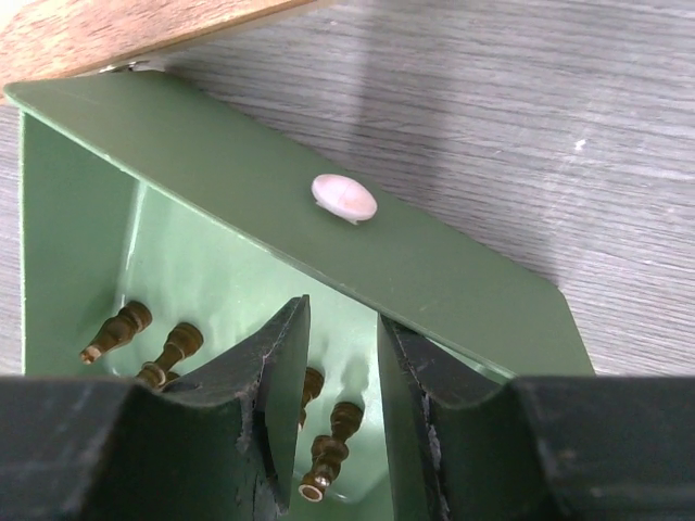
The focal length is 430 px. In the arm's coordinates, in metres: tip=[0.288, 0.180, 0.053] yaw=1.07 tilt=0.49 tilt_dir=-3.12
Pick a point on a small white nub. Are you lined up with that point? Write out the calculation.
Small white nub: pixel (339, 194)
Going straight down, the gripper lands at: (365, 263)
Offset right in the image ≈ 0.000 m
Offset up in the image ≈ 0.042 m
Image right, in the arm's axes = (cos(yaw), sin(yaw)) = (cos(1.07), sin(1.07)) = (0.480, 0.877)
Image up, in the arm's axes = (-sin(yaw), cos(yaw)) = (-0.877, 0.480)
Move = offset right × image right + offset up × image up = 0.000 × (0.480, 0.877) + 0.042 × (-0.877, 0.480) = (-0.037, 0.020) m
Target = tip + move = (0.288, 0.180) + (-0.037, 0.020) = (0.251, 0.200) m
Length of the move = √((-0.037)² + 0.020²) = 0.042 m
Lined up (within 0.02 m)? 0.042 ≥ 0.02, so no
